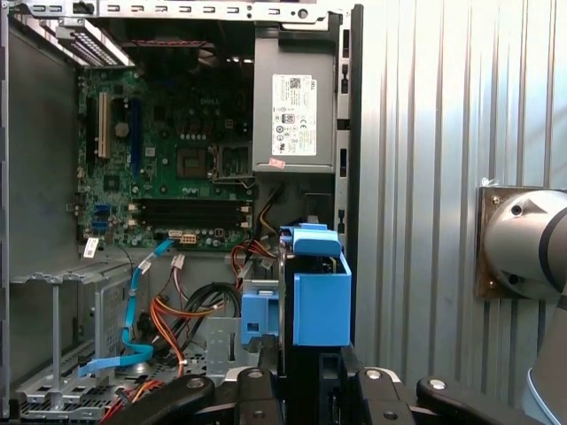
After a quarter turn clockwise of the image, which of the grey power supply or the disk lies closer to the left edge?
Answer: The disk.
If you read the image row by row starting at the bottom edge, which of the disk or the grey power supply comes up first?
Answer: The disk.
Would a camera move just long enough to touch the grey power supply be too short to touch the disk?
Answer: No.
